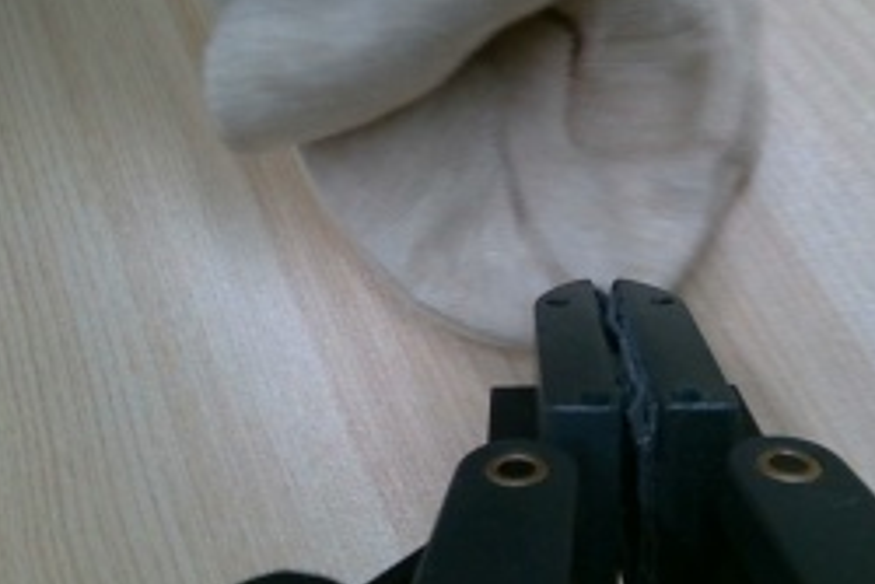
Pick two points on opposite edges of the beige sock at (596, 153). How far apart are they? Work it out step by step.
True span: about 7.3 cm
Edges: (388, 274), (755, 62)
Span in the image = sqrt((755 - 388)^2 + (274 - 62)^2) = 424 px
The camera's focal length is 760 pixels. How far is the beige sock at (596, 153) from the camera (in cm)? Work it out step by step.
Depth = focal length * true span / span in the image = 760 * 7.3 / 424 = 13.1 cm
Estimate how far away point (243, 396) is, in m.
0.128
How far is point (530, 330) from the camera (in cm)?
11.3
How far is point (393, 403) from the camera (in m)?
0.124
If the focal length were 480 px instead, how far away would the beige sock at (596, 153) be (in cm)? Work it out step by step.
Depth = focal length * true span / span in the image = 480 * 7.3 / 424 = 8.3 cm
